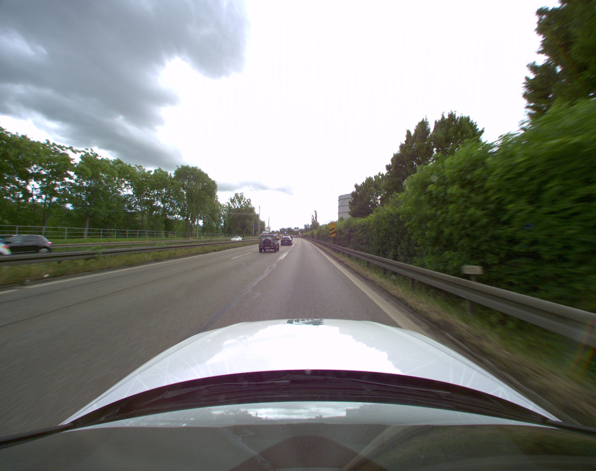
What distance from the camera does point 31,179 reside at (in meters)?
24.7

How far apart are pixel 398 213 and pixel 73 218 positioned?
45.7m

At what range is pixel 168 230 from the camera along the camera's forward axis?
48.8m

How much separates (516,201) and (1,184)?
117 ft

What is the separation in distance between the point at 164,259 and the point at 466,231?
50.7 ft

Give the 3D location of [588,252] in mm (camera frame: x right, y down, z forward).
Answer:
(3367, 209, 2622)

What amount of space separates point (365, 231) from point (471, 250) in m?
8.22

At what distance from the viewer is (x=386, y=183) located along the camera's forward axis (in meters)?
19.3

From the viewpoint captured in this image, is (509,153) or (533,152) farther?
(509,153)

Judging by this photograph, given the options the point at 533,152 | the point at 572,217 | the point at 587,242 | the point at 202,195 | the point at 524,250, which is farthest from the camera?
the point at 202,195

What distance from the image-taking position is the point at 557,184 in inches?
122

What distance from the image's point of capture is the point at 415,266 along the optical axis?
643 centimetres

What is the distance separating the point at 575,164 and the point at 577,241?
0.95 metres

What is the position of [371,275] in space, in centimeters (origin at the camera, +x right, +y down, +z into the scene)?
(235, 140, 756)

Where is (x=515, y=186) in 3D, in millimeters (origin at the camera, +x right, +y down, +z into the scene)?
(3494, -774, 3647)

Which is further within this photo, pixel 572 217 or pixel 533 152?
pixel 533 152

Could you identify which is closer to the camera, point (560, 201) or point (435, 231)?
point (560, 201)

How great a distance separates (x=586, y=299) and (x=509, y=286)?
3.60 feet

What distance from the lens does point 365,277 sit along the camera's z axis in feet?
25.3

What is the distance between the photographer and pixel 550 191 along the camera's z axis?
3.03 m

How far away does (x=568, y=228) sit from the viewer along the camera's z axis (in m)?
2.84

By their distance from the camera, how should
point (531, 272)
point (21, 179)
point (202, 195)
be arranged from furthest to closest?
1. point (202, 195)
2. point (21, 179)
3. point (531, 272)

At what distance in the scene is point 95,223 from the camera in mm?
37240
